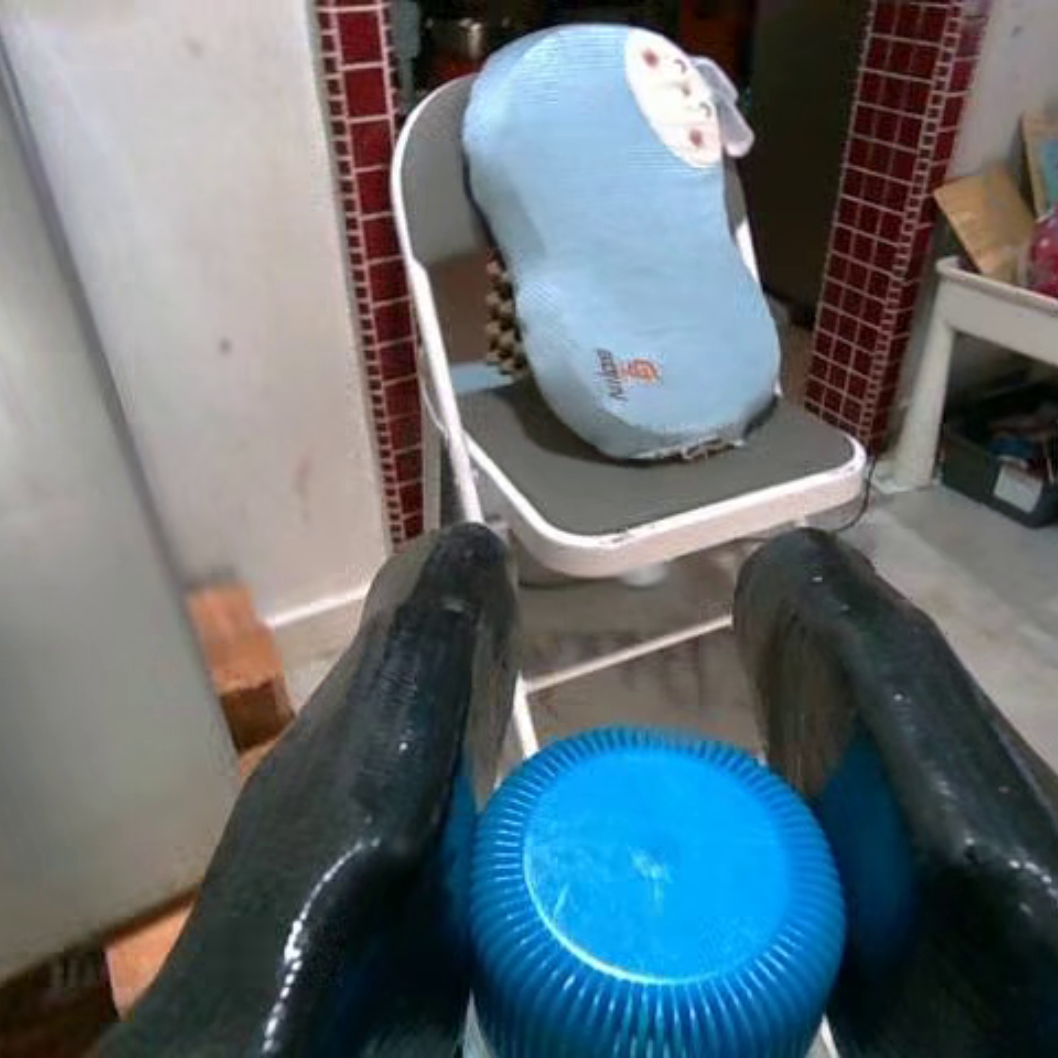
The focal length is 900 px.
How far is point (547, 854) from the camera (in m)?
0.064
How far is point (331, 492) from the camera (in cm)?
117.1
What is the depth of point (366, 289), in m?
1.042
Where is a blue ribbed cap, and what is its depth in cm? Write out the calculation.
Position in the image: (651, 889)
Edge pixels: (470, 892), (840, 892)
Apparent span = 840 - 470 = 370 px
True span ≈ 2.7 cm
Distance from the camera = focal length × true span / apparent span = 900 × 2.7 / 370 = 6.6 cm
